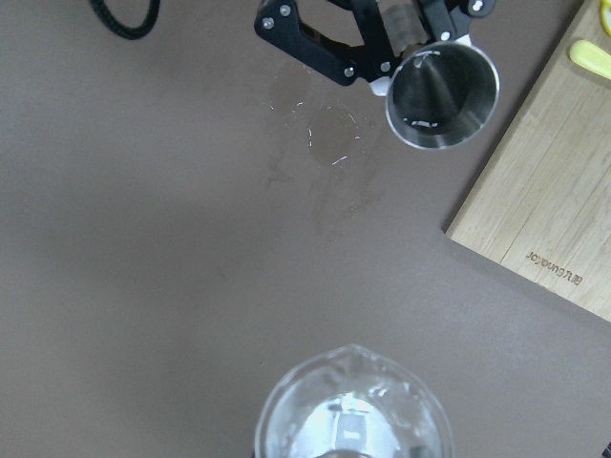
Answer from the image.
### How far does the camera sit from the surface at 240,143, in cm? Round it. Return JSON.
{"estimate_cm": 46}

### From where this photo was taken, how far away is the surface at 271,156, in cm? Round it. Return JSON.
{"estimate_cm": 47}

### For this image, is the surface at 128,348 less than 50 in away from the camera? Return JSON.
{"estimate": true}

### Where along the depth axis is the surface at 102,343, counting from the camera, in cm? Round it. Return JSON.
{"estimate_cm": 51}

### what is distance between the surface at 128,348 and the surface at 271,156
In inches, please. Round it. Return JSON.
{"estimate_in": 11}

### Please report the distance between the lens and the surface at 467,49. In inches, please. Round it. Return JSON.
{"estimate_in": 7}

